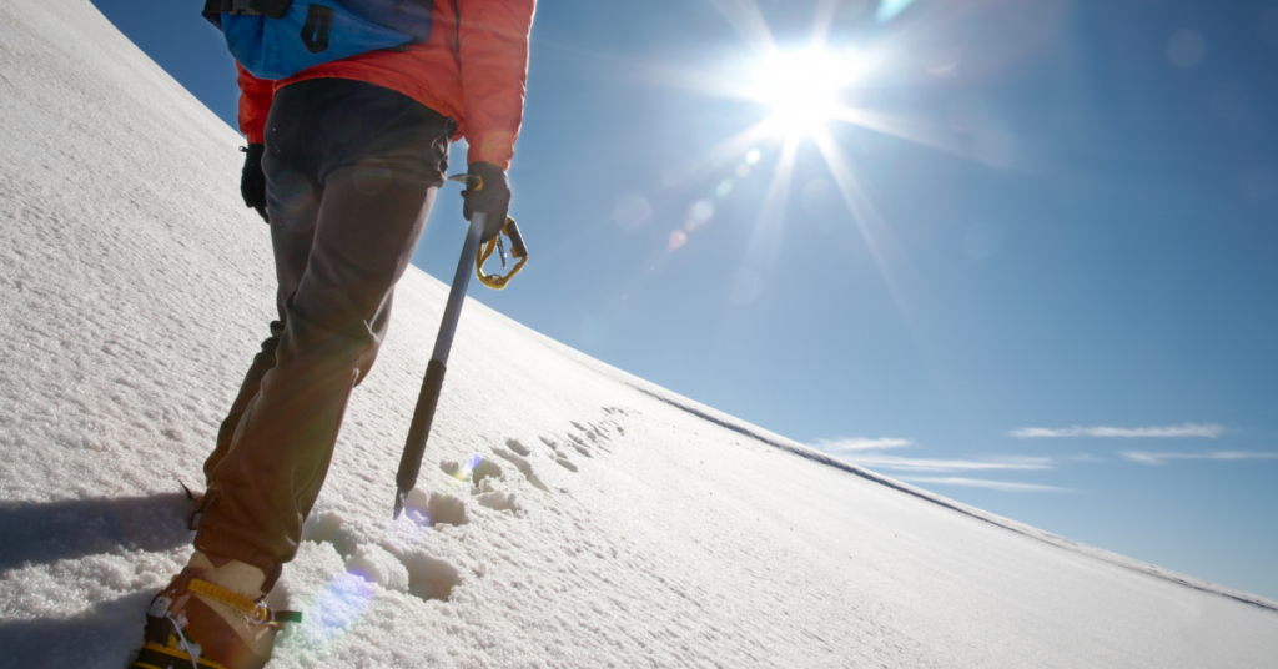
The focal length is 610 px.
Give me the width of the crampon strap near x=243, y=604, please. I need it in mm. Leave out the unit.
20
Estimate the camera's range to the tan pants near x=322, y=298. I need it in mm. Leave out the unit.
858
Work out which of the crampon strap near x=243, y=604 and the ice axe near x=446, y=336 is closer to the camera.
crampon strap
